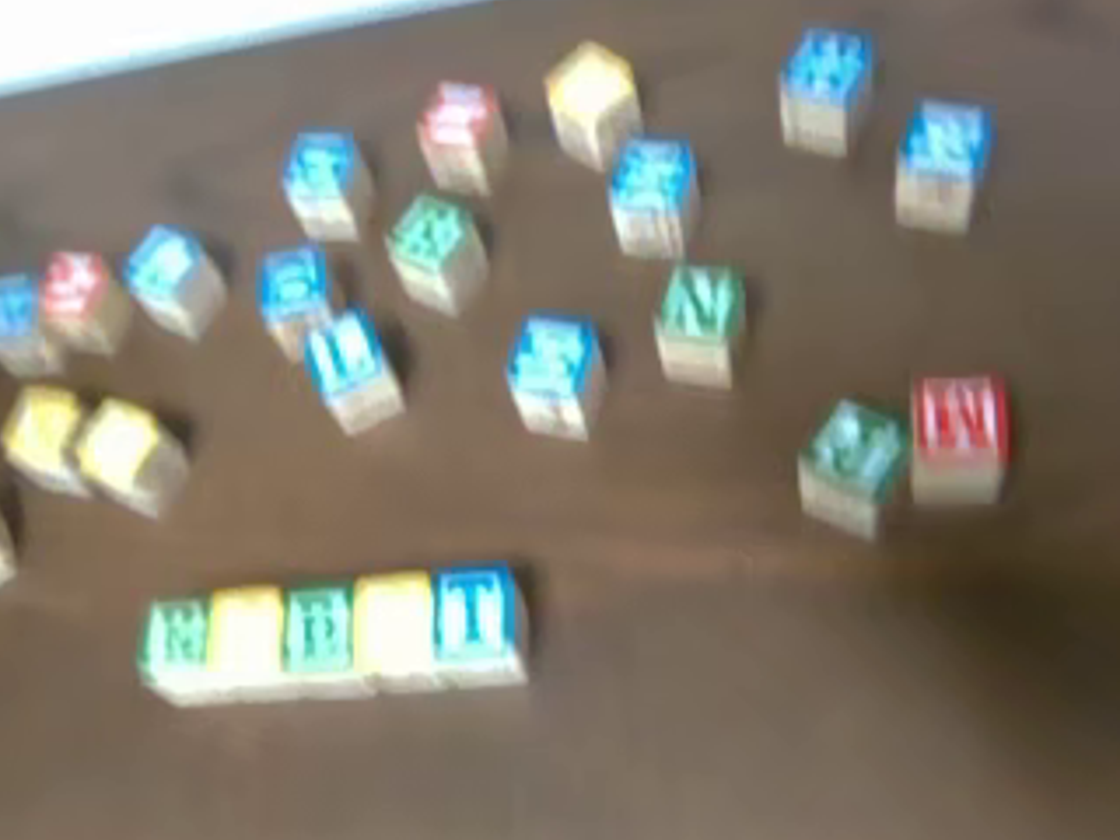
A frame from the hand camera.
need width of the blue-framed cube at pixel (950, 134)
(1) 4.5cm
(2) 3.2cm
2
Would you mind estimating how wide the half-hidden cube at pixel (855, 453) is?
3.3cm.
In the real world, how long is the blue-framed cube at pixel (950, 134)?
(1) 5.0cm
(2) 10.8cm
(3) 2.3cm
1
